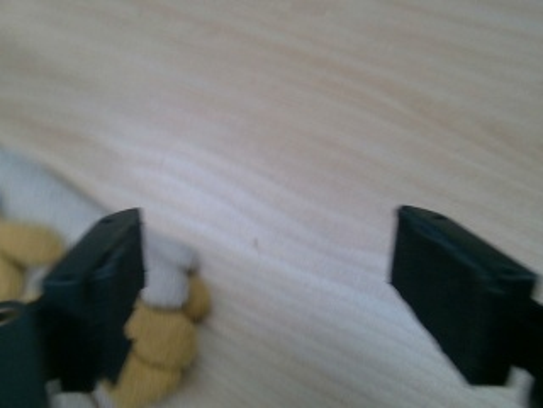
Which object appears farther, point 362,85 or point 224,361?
point 362,85

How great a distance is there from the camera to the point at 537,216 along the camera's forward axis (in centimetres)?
20.2

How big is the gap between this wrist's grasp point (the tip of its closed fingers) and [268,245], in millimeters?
75

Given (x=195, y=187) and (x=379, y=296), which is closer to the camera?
(x=379, y=296)

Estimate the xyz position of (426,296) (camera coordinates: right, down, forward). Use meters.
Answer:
(0.034, 0.021, 0.086)

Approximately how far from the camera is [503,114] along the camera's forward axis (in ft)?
0.783

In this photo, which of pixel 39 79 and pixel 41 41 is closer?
pixel 39 79

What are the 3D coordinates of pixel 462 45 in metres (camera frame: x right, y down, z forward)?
(0.134, -0.112, 0.272)

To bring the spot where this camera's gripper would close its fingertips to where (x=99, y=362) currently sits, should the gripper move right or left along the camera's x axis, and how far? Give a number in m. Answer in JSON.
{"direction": "left", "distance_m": 0.029}

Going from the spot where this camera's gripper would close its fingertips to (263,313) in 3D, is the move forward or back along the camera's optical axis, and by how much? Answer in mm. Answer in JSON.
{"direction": "forward", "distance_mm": 57}

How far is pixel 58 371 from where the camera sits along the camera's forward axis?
6.3 centimetres

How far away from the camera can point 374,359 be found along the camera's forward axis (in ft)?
0.531

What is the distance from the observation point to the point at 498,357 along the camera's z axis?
0.070 meters

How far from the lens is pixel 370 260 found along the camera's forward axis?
0.185 meters

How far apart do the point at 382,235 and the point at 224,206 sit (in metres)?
0.083

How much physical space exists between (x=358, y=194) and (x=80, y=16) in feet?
0.865

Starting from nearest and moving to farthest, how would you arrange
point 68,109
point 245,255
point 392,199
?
point 245,255 < point 392,199 < point 68,109

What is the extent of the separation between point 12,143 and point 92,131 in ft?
0.166

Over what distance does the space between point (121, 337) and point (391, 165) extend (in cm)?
17.9

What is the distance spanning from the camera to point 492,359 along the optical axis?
70 millimetres

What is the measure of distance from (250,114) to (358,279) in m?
0.119

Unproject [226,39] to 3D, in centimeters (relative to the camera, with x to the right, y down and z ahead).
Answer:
(-3.4, -12.1, 27.0)

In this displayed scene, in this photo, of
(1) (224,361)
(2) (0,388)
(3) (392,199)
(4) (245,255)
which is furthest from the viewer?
(3) (392,199)

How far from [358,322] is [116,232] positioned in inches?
4.90

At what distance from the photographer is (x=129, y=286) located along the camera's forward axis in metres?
0.080

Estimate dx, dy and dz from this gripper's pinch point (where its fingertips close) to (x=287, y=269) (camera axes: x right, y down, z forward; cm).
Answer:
(0.9, 2.3, 6.8)

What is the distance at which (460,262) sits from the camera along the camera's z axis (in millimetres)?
74
